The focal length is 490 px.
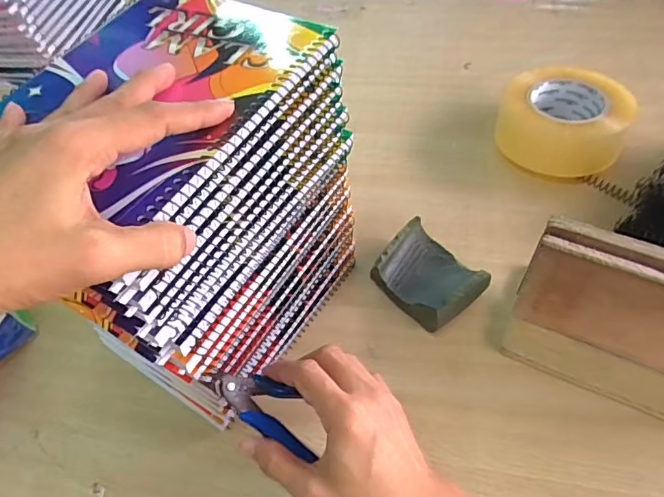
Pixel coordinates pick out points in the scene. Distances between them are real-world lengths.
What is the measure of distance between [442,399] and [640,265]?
0.566 ft

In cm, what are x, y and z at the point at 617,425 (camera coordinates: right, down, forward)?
(21.4, 13.3, 36.6)

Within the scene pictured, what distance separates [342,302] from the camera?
448 millimetres

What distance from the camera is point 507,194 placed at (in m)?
0.520

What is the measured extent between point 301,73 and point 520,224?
0.985ft

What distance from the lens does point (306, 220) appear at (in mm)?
366

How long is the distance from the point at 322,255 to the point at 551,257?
179 mm

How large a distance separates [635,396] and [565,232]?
142 millimetres

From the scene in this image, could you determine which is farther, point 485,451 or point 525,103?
point 525,103

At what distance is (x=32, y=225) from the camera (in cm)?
18.1

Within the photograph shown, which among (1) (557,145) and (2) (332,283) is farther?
(1) (557,145)

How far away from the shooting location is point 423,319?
0.413m

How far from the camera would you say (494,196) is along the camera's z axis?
519 millimetres

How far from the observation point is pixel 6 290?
177 mm

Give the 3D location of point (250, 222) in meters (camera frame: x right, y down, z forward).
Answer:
(-0.049, -0.015, 0.294)

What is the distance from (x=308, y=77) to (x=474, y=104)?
378mm

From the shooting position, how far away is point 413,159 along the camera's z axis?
1.835 ft

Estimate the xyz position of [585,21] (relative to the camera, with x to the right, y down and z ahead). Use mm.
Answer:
(359, -322, 693)

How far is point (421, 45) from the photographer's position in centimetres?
70.7

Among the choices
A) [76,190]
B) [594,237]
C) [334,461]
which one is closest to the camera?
[76,190]

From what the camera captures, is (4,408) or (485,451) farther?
(4,408)

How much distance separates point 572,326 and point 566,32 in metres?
0.493

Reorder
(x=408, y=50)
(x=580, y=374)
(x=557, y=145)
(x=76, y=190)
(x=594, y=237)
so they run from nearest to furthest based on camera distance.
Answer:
(x=76, y=190)
(x=594, y=237)
(x=580, y=374)
(x=557, y=145)
(x=408, y=50)
